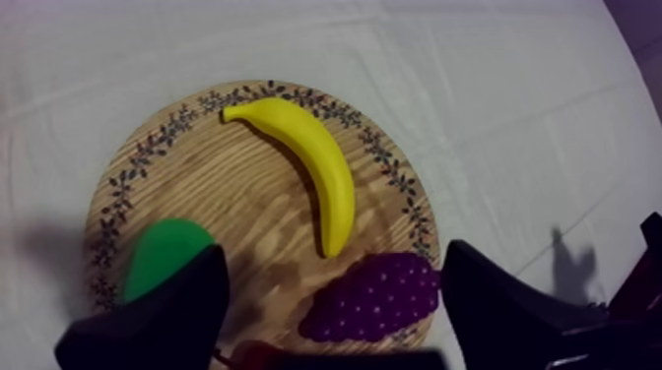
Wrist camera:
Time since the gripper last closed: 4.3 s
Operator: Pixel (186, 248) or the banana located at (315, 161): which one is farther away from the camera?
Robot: the banana located at (315, 161)
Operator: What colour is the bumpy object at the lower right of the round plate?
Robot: The bumpy object is purple.
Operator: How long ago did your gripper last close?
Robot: 4.3 s ago
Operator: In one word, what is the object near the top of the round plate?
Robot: Banana
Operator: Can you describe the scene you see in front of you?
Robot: A round wooden plate with a leafy border sits on a pale cloth, with toy-like fruit on it. There is a curved yellow piece, a bumpy purple piece, a smooth green piece and part of something red. The dark shapes of your gripper cover the lower part of the view.
